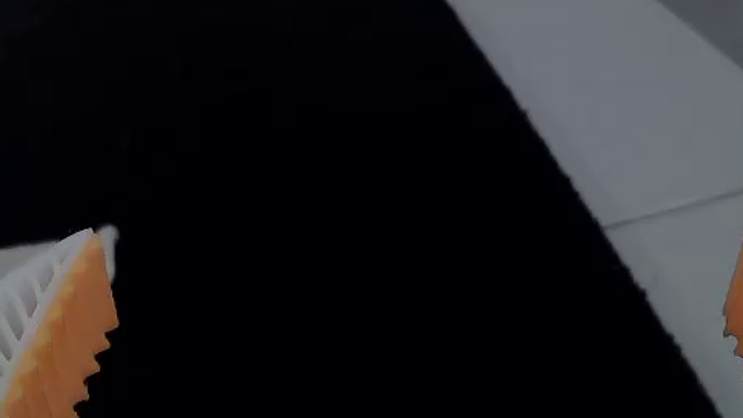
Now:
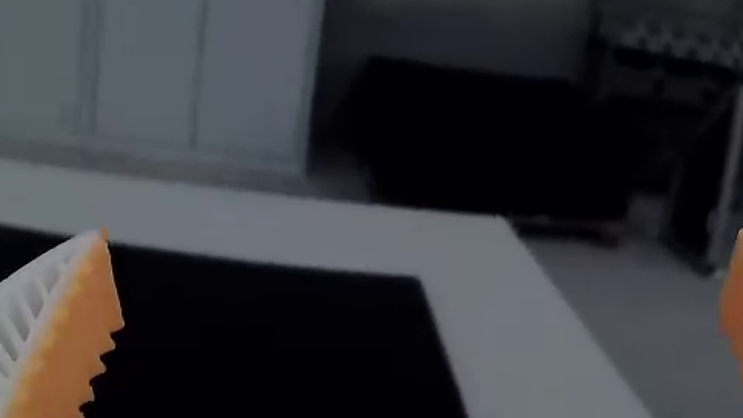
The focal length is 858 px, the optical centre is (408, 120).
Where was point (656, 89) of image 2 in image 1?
out of view
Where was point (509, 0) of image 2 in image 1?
out of view
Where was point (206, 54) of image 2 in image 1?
out of view
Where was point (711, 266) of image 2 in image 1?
out of view
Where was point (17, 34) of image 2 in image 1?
out of view
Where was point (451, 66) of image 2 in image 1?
out of view
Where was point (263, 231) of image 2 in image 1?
out of view
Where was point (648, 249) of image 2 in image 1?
out of view
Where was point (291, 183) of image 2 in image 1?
out of view
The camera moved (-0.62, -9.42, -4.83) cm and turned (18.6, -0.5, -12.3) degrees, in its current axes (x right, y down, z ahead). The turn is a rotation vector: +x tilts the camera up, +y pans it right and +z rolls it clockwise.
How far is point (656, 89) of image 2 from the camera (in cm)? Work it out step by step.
Same point in image 1: out of view, so can't triangulate
Estimated depth ≈ 416.0 cm
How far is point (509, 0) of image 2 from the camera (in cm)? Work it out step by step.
Same point in image 1: out of view, so can't triangulate
Estimated depth ≈ 427.8 cm
